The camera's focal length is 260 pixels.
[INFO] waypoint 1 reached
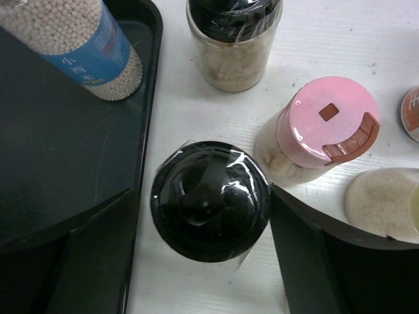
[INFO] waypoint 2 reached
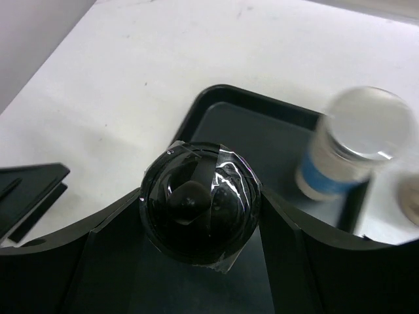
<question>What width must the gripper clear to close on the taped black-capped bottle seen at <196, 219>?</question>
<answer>6.2 cm</answer>
